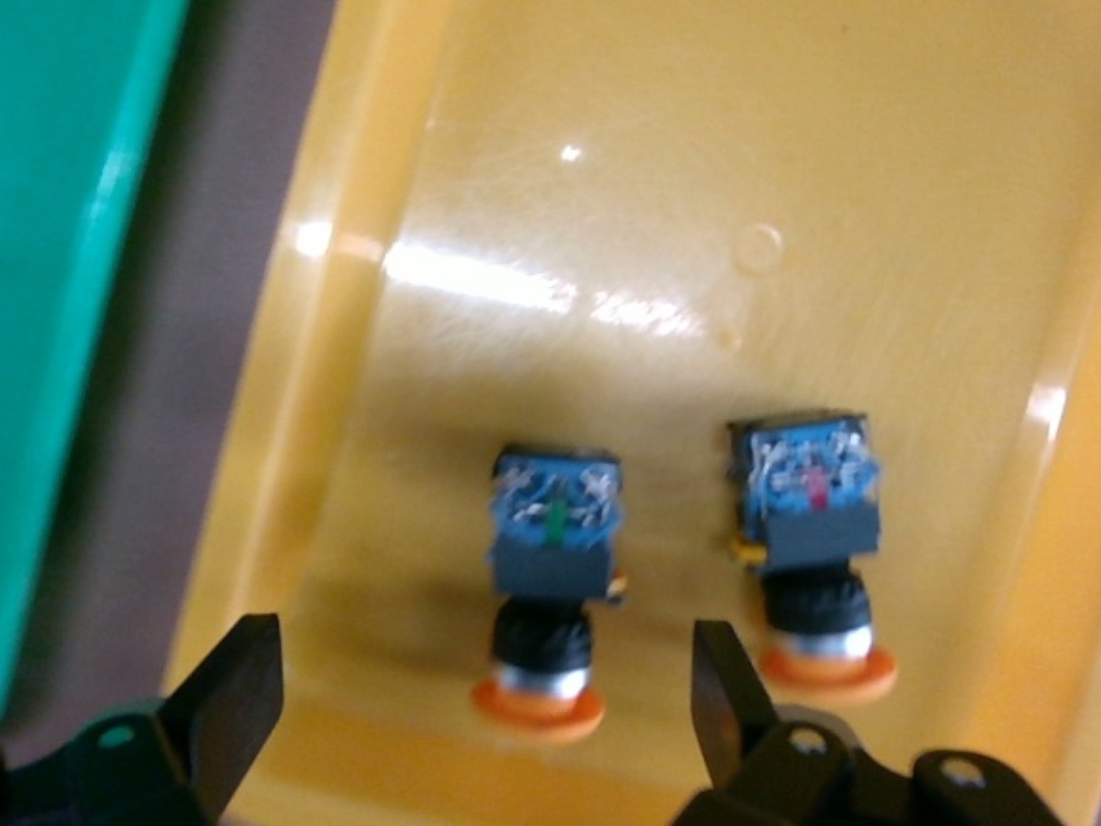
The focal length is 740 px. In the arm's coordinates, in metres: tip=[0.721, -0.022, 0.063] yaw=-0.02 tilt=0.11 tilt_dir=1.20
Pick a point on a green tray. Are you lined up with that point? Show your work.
Green tray: at (57, 10)
Going straight down, the gripper lands at: (496, 586)
Error right in the image ≈ -0.127 m
Error up in the image ≈ 0.168 m
Image right, in the arm's axes = (cos(yaw), sin(yaw)) = (cos(-0.02), sin(-0.02)) = (1.000, -0.020)
Image up, in the arm's axes = (-sin(yaw), cos(yaw)) = (0.020, 1.000)
Move = error right × image right + error up × image up = -0.127 × (1.000, -0.020) + 0.168 × (0.020, 1.000) = (-0.124, 0.171) m
Goal = tip + move = (0.721, -0.022) + (-0.124, 0.171) = (0.597, 0.149) m
Length of the move = √((-0.124)² + 0.171²) = 0.211 m
Lined up (within 0.02 m)? 0.211 ≥ 0.02, so no
